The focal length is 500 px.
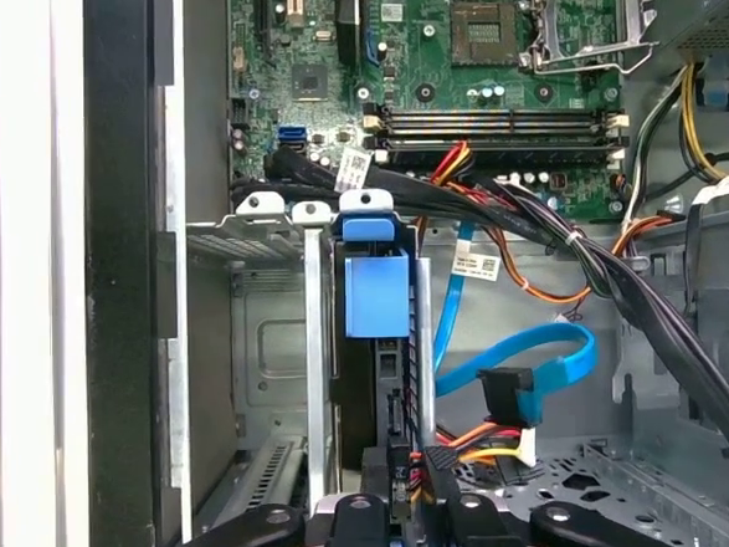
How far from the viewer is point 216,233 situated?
0.176m

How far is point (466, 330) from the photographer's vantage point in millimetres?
318

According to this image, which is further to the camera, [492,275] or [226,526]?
[492,275]

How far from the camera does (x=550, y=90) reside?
30.9cm

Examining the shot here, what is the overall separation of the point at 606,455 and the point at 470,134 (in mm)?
220

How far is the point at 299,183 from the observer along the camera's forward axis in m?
0.253

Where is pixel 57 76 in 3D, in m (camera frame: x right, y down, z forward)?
(-0.198, -0.127, 0.320)

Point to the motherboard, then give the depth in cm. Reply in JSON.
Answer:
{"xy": [477, 52], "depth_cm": 31.0}

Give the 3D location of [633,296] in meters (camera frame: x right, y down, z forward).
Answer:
(0.124, 0.011, 0.224)

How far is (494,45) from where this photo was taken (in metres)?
0.310

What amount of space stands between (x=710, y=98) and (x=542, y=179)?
5.47 inches

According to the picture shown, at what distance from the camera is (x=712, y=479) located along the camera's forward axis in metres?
0.238

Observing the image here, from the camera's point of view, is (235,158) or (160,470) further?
(235,158)

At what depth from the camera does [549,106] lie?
1.018ft

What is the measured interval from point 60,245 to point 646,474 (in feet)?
1.263

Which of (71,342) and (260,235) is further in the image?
(71,342)

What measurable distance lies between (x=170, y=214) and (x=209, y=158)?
104 mm

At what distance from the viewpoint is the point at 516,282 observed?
0.975ft
